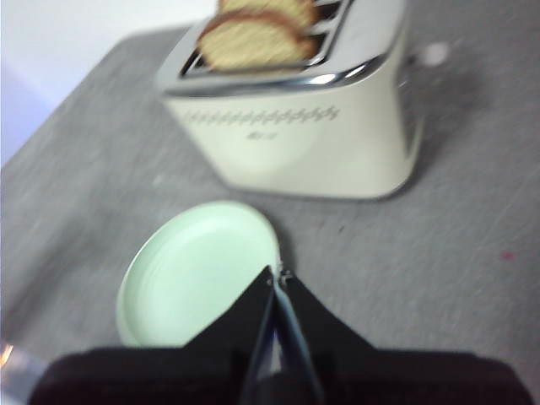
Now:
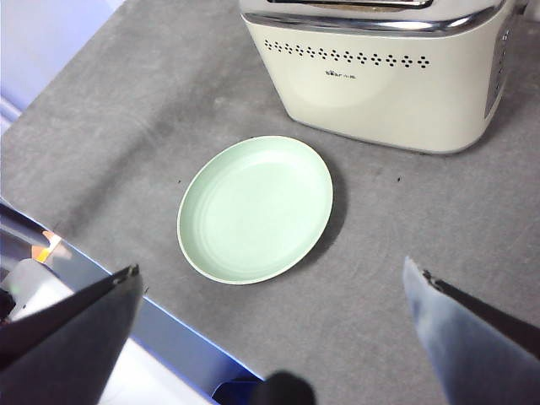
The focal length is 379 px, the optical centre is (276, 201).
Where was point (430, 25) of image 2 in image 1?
[329, 79]
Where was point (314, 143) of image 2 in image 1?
[256, 205]
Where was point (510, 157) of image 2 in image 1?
[440, 192]
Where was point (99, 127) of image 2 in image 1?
[37, 223]
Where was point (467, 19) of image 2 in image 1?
[360, 69]
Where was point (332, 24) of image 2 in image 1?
[243, 90]
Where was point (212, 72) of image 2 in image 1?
[151, 152]
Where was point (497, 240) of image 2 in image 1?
[445, 275]
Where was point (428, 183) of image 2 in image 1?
[369, 229]
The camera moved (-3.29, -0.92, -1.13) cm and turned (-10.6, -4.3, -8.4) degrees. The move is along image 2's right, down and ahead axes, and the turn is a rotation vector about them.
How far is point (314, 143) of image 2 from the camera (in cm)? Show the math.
In image 1: (256, 205)
Lens distortion: small
Without the rotation = (256, 205) rotated by (10.6, 4.3, 8.4) degrees = (289, 134)
Shift in x = 289 - 314 = -25 px
Pixels from centre = 289 - 276 = 13 px
Depth = (focal length * move right - pixels from centre * move ahead) / shift = (379 * (-3.29) - 13 * (-1.13)) / (-25) = (-1246.91 - (-14.69)) / (-25) = -1232.22 / (-25) = 49.3 cm
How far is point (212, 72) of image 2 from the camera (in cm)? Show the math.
In image 1: (151, 152)
Lens distortion: small
Without the rotation = (151, 152) rotated by (10.6, 4.3, 8.4) degrees = (191, 64)
Shift in x = 191 - 212 = -21 px
Pixels from centre = 191 - 276 = -85 px
Depth = (focal length * move right - pixels from centre * move ahead) / shift = (379 * (-3.29) - (-85) * (-1.13)) / (-21) = (-1246.91 - 96.05) / (-21) = -1342.96 / (-21) = 64.0 cm
